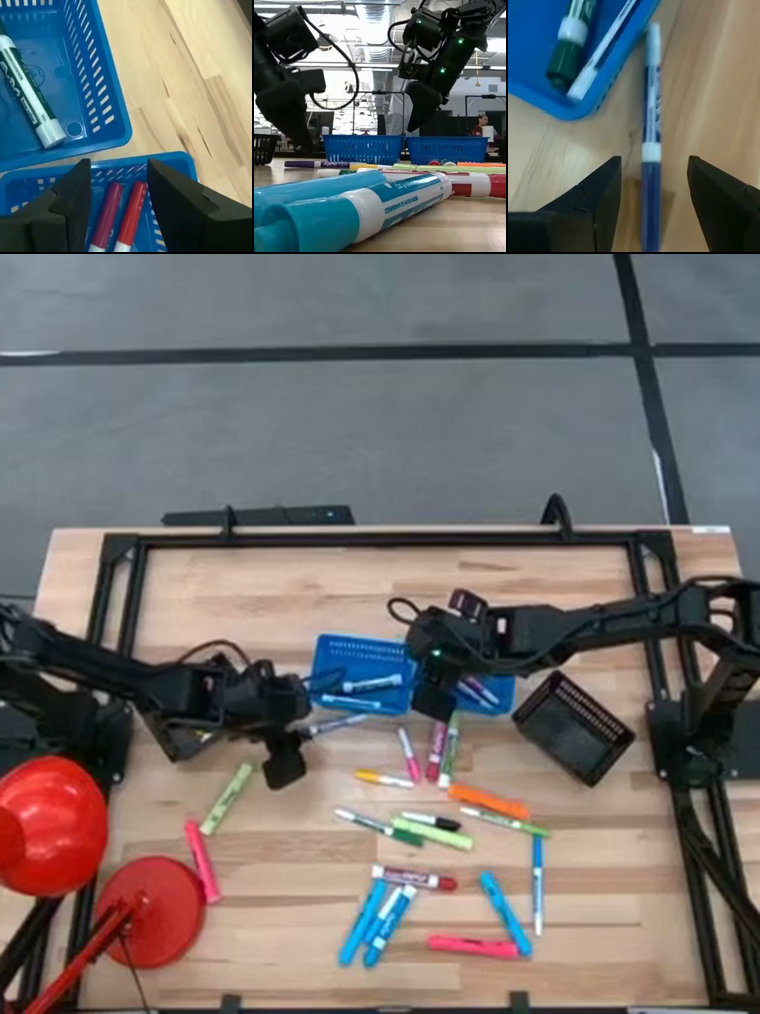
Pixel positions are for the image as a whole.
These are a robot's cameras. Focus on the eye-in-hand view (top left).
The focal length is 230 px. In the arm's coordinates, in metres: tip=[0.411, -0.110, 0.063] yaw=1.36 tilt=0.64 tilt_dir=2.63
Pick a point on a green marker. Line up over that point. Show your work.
Green marker: pixel (19, 83)
Going straight down, the gripper lands at: (110, 169)
Error right in the picture: about -0.058 m
Error up in the picture: about 0.063 m
Picture right, in the arm's axes = (cos(yaw), sin(yaw)) = (cos(1.36), sin(1.36)) = (0.209, 0.978)
Picture up, in the arm's axes = (-sin(yaw), cos(yaw)) = (-0.978, 0.209)
Move = error right * picture right + error up * picture up = -0.058 * (0.209, 0.978) + 0.063 * (-0.978, 0.209) = (-0.074, -0.044) m
Goal = tip + move = (0.411, -0.110) + (-0.074, -0.044) = (0.337, -0.154) m
Distance to move = sqrt((-0.074)^2 + (-0.044)^2) = 0.086 m
Already lined up (within 0.02 m)? 0.086 >= 0.02, so no
